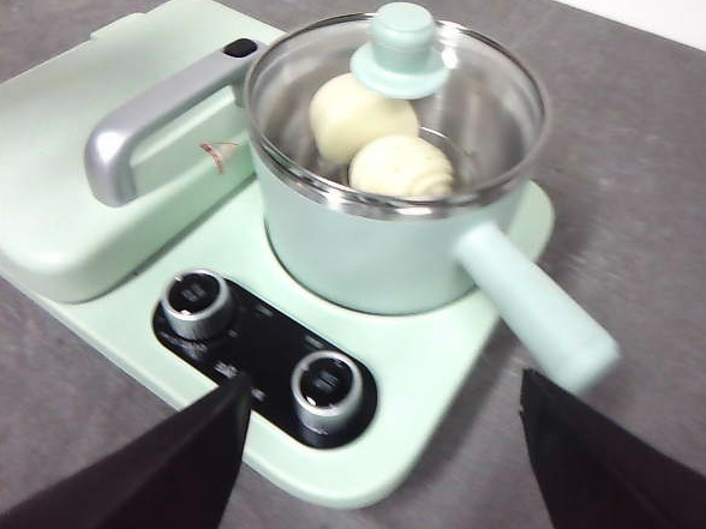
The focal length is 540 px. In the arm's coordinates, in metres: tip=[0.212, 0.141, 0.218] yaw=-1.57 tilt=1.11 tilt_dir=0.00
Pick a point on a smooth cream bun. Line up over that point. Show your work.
Smooth cream bun: pixel (349, 113)
Spot straight below the gripper: below the picture
Gap right in the picture ≈ -0.022 m
Gap up in the picture ≈ 0.209 m
Picture right, in the arm's axes = (cos(yaw), sin(yaw)) = (cos(-1.57), sin(-1.57)) = (0.001, -1.000)
Picture up, in the arm's axes = (-sin(yaw), cos(yaw)) = (1.000, 0.001)
Move = gap right × picture right + gap up × picture up = -0.022 × (0.001, -1.000) + 0.209 × (1.000, 0.001) = (0.209, 0.022) m
Target = tip + move = (0.212, 0.141) + (0.209, 0.022) = (0.421, 0.163) m
Distance to move = √(0.209² + 0.022²) = 0.210 m
Already lined up (within 0.02 m)? 0.210 ≥ 0.02, so no
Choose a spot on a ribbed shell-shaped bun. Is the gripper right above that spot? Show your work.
Ribbed shell-shaped bun: pixel (404, 169)
Spot straight below the gripper: below the picture
Gap right in the picture ≈ 0.008 m
Gap up in the picture ≈ 0.166 m
Picture right, in the arm's axes = (cos(yaw), sin(yaw)) = (cos(-1.57), sin(-1.57)) = (0.001, -1.000)
Picture up, in the arm's axes = (-sin(yaw), cos(yaw)) = (1.000, 0.001)
Move = gap right × picture right + gap up × picture up = 0.008 × (0.001, -1.000) + 0.166 × (1.000, 0.001) = (0.166, -0.008) m
Target = tip + move = (0.212, 0.141) + (0.166, -0.008) = (0.378, 0.133) m
Distance to move = √(0.166² + (-0.008)²) = 0.166 m
Lined up (within 0.02 m)? 0.166 ≥ 0.02, so no
